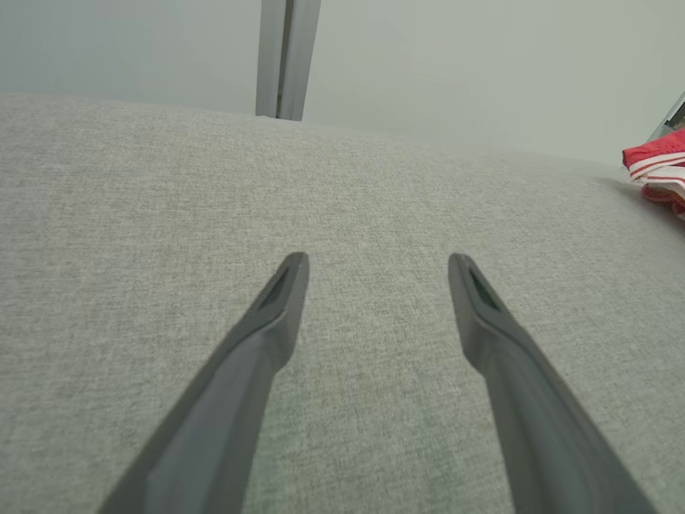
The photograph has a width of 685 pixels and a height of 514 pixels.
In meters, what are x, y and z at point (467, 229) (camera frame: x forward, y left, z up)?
(0.214, -0.080, 0.018)

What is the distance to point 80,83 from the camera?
47.0 centimetres

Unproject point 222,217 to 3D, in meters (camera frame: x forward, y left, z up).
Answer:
(0.173, 0.059, 0.020)

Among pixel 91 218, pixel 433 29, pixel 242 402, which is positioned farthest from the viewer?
pixel 433 29

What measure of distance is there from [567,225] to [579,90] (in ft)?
2.193

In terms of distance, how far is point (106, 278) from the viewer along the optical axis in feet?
0.445

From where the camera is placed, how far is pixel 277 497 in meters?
0.098

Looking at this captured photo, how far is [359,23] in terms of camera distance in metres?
0.515

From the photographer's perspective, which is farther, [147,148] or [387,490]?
[147,148]

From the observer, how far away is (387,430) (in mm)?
117

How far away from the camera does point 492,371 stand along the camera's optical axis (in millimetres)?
72

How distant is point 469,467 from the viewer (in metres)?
0.114

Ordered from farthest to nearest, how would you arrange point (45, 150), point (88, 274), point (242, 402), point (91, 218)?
point (45, 150)
point (91, 218)
point (88, 274)
point (242, 402)

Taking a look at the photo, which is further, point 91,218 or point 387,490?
point 91,218

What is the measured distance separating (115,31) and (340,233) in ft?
1.572

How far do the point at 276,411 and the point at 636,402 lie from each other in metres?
0.160

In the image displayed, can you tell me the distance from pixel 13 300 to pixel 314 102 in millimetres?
545

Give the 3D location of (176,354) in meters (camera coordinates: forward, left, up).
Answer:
(0.121, 0.056, -0.033)

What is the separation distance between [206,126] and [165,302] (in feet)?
0.542

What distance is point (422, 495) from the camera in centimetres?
10.5

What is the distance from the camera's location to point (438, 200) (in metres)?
0.233

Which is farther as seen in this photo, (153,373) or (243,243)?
(243,243)

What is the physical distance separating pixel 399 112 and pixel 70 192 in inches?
22.71
